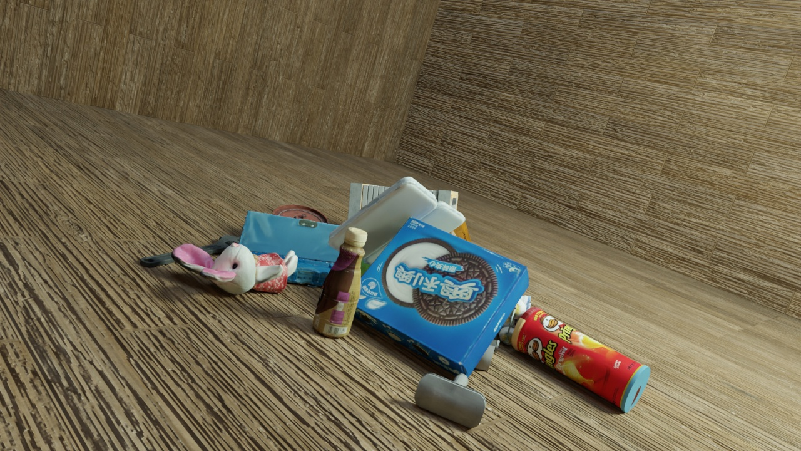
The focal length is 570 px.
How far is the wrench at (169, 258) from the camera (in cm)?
105.3
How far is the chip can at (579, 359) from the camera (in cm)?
97.3
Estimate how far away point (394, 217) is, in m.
1.04
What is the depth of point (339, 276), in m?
0.84
